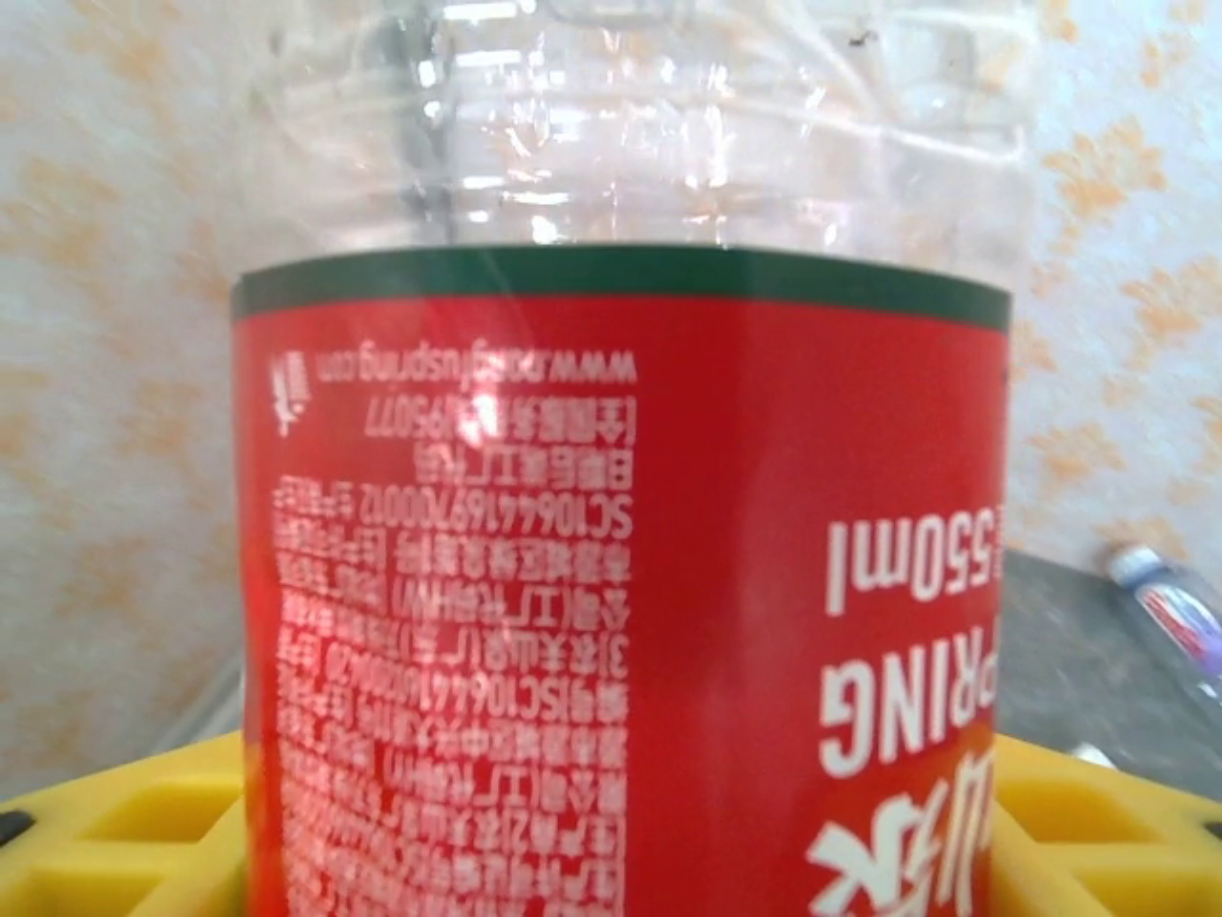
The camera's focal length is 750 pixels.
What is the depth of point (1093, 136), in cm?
39.7
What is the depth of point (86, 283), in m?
0.36
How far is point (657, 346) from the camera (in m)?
0.05
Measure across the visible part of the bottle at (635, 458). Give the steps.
Physical size: about 6.3 cm
Edges: (237, 458), (1003, 458)
Size in pixels = 1003 - 237 = 766 px
